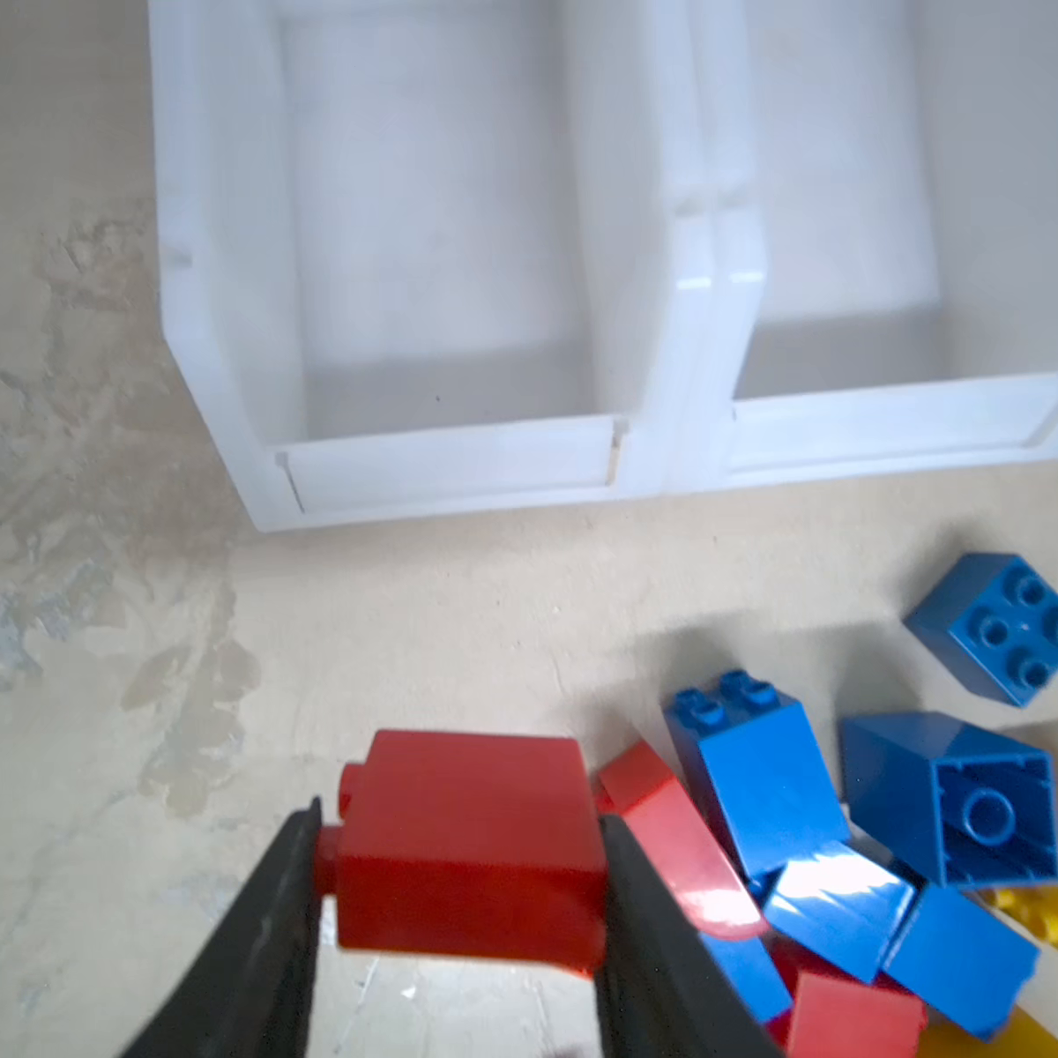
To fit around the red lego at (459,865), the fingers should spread 4.1 centimeters.
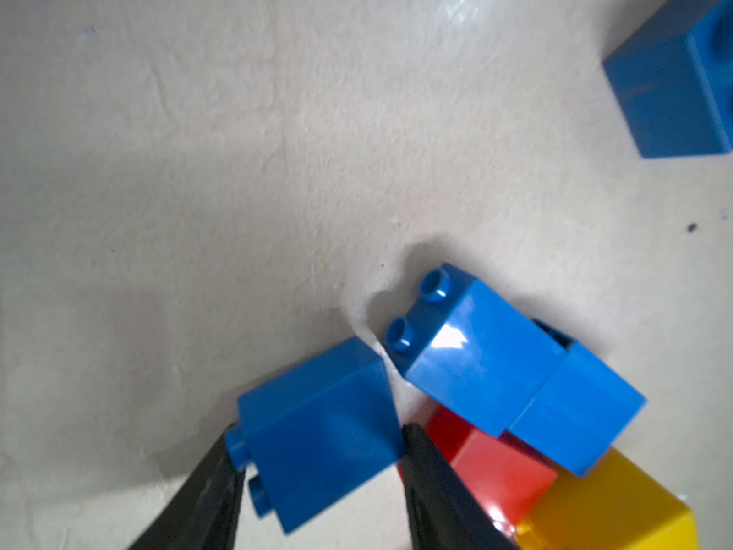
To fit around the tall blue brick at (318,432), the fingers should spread 3.8 centimeters.
